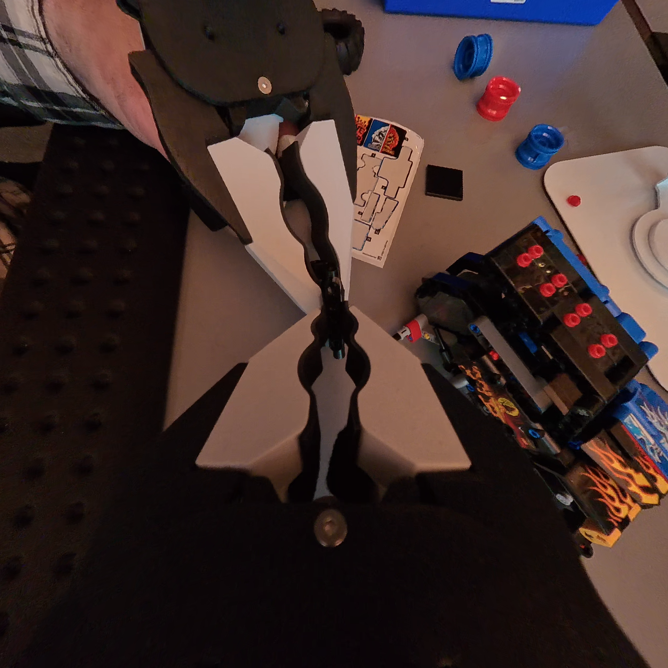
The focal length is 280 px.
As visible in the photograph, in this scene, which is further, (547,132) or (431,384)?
(547,132)

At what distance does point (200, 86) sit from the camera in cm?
10.7

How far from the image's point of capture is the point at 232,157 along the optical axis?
0.393 feet

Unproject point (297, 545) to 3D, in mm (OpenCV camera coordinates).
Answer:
(-6, 36, 47)

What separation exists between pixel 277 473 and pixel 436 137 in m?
0.312

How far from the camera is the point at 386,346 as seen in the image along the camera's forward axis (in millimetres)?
101

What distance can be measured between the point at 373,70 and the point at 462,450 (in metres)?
0.363

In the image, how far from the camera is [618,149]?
27.8cm

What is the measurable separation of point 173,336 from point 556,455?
22.7cm

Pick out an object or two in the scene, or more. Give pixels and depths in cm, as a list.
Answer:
- sticker sheet [382,203]: 23.7 cm
- dark studded mat [83,288]: 17.2 cm

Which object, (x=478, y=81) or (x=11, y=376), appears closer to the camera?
(x=11, y=376)

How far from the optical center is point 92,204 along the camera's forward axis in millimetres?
189

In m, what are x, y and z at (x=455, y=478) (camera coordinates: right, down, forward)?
(0.027, 0.032, 0.062)

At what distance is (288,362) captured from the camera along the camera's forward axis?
0.094 meters

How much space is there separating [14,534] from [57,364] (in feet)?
0.271

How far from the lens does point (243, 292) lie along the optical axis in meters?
0.203

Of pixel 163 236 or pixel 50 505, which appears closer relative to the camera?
pixel 50 505

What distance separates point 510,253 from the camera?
12.4cm
